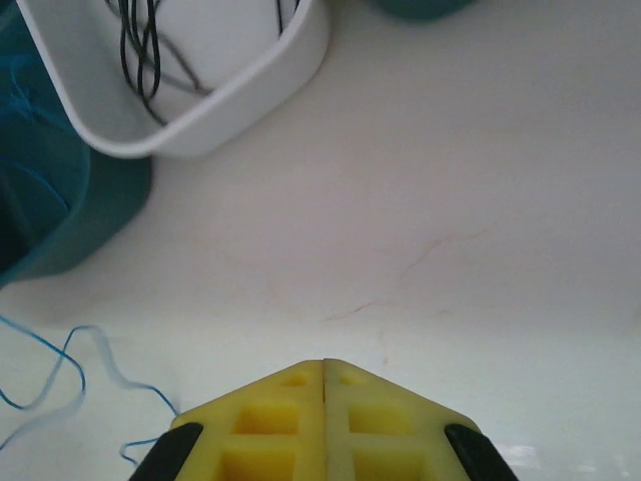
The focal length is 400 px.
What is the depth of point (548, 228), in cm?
20.7
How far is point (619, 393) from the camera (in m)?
0.197
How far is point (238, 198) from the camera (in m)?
0.266
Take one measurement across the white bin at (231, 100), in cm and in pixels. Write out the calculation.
Actual size ≈ 15.1 cm
Edges: (50, 79), (310, 79)
Apparent size = 310 − 50 = 260 px
